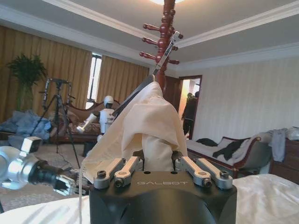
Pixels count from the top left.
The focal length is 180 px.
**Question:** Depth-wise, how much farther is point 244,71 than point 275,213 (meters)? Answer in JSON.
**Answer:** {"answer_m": 3.05}

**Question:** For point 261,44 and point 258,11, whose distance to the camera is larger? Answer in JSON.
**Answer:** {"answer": "point 261,44"}

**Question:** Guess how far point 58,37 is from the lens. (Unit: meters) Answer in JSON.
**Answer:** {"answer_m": 4.14}

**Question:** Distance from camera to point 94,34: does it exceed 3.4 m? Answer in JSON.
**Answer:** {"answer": true}

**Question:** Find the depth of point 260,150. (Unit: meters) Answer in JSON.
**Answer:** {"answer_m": 2.97}

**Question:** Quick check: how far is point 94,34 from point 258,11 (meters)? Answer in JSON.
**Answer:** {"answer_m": 3.31}

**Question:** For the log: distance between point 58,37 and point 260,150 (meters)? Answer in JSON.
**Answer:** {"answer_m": 4.69}

